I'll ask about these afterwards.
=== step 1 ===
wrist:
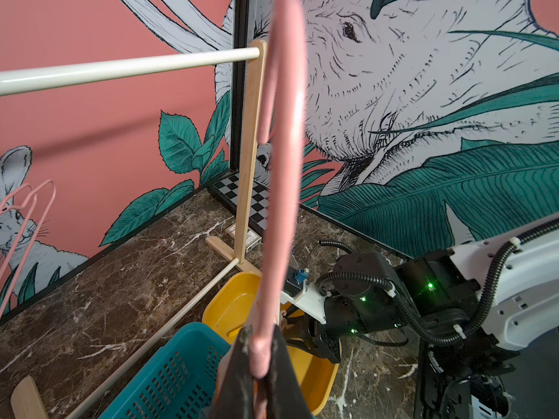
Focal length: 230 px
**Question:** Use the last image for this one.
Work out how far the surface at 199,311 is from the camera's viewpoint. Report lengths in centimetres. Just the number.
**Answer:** 49.8

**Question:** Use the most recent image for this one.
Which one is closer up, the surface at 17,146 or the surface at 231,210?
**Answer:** surface at 17,146

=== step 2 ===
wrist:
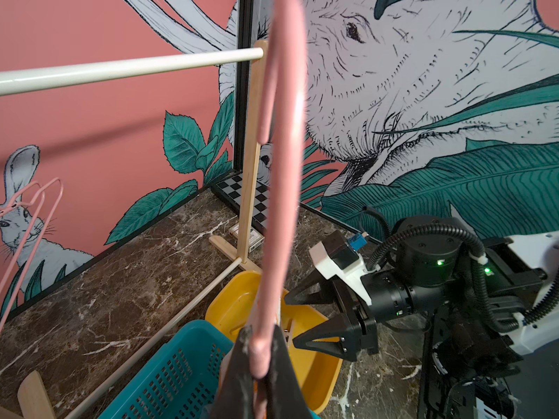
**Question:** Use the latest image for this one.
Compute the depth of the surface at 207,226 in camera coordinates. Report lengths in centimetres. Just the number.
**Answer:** 68.7

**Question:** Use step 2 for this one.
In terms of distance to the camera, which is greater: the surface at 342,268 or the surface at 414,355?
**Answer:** surface at 414,355

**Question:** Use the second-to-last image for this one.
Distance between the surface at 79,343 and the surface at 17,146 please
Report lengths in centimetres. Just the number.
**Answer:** 35.5

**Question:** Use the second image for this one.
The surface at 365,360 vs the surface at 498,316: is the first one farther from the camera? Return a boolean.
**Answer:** true

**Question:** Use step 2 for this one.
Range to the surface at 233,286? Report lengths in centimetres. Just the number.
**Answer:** 50.2

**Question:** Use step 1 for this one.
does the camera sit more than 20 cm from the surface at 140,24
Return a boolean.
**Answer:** true

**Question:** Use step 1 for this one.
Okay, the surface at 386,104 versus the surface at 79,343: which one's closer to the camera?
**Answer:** surface at 79,343

